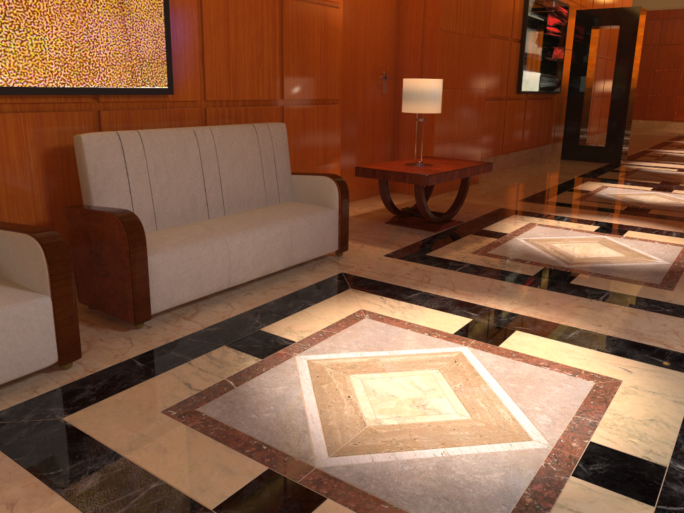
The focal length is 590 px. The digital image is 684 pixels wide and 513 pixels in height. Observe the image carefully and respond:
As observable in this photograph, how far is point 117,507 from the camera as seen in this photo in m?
1.72

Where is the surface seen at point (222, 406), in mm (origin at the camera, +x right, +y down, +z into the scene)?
(-460, 666, 2270)

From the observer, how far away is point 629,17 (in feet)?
31.0

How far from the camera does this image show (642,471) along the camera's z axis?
6.30 ft

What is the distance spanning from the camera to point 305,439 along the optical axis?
2069mm

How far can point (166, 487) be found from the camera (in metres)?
1.81

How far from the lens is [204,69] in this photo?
3.99 m

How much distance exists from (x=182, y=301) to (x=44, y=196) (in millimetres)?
966

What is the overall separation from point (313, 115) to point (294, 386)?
119 inches

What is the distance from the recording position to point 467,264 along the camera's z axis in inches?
164

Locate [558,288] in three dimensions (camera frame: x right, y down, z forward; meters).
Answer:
(1.34, 0.35, 3.67)

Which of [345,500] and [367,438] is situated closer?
[345,500]

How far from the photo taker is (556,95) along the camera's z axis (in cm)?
1025

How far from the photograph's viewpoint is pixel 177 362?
2.62 metres

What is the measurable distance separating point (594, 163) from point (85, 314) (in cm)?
894

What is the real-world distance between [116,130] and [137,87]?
289 mm

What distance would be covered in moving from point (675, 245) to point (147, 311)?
161 inches

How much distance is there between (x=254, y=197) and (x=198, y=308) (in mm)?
1019

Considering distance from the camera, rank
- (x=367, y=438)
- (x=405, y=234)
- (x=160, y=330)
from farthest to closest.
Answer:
(x=405, y=234) → (x=160, y=330) → (x=367, y=438)

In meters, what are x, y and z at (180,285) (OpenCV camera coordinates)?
(-0.84, 0.28, 3.09)

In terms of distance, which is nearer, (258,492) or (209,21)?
(258,492)

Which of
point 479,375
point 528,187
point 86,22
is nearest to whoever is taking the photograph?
point 479,375
